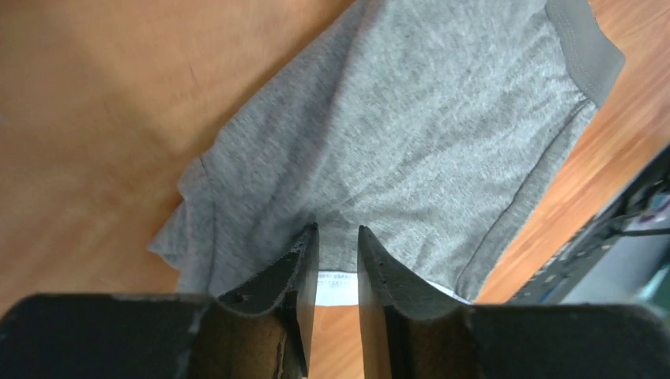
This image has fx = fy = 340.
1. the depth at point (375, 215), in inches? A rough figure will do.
The camera is 6in from point (375, 215).
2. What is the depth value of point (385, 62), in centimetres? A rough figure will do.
Point (385, 62) sits about 13cm away.
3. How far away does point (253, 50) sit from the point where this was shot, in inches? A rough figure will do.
Depth: 4in.
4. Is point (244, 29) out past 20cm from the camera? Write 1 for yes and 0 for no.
0
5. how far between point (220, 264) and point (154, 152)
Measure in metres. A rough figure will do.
Roughly 0.05m.
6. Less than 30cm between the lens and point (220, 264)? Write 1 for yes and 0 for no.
1
